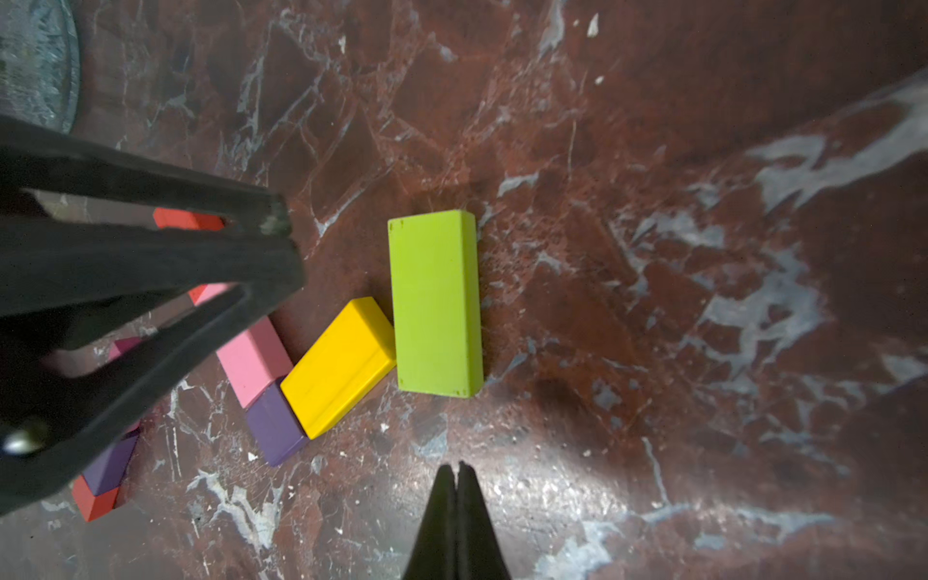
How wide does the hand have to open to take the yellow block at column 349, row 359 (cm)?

3.1

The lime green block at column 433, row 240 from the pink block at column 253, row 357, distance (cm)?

11.1

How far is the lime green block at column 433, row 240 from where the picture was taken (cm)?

11.5

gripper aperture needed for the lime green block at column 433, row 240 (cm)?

3.3

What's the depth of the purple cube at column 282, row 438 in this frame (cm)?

15.4

